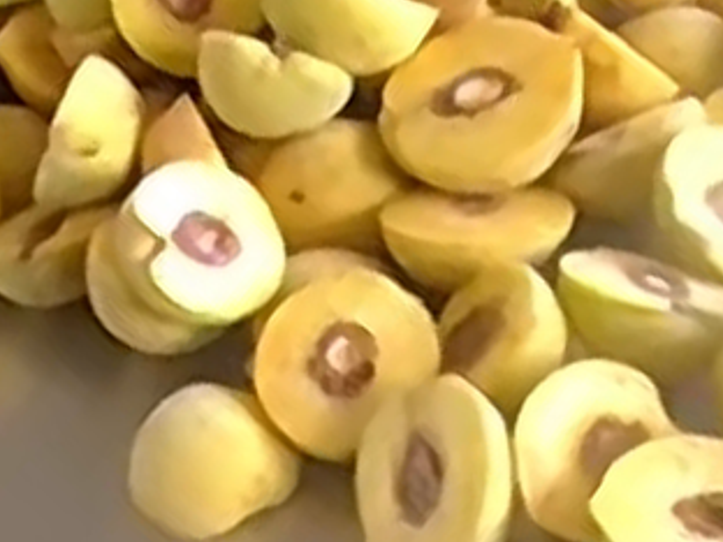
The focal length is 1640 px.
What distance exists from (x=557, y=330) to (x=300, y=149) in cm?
15.3

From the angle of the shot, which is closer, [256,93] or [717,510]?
[717,510]

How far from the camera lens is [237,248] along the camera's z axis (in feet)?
2.060

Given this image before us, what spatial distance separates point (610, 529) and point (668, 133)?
0.188 m

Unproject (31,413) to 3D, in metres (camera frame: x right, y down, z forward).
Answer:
(-0.131, 0.057, 0.662)

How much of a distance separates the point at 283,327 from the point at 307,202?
7.7cm

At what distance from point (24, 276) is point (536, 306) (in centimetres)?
22.0

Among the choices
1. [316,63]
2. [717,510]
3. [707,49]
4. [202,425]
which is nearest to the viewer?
[717,510]

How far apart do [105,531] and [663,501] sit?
0.694 ft

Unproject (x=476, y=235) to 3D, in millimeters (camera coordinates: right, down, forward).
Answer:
(44, -14, 627)

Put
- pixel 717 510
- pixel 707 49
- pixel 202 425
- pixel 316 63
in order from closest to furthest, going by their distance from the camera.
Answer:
pixel 717 510 < pixel 202 425 < pixel 316 63 < pixel 707 49

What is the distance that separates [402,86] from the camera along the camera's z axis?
67.3 cm

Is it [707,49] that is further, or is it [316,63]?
[707,49]

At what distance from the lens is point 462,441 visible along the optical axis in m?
0.538

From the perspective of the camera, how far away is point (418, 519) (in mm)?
544

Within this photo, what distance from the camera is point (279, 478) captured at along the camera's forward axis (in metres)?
0.585

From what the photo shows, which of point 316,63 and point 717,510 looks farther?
point 316,63

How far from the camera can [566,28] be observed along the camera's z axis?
2.168ft

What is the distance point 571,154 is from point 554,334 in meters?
0.102

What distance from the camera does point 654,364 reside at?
57.4 centimetres

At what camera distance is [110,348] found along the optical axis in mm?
684

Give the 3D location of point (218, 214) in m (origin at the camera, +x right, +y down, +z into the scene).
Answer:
(-0.054, -0.022, 0.628)

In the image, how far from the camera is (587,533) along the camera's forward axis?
524 mm
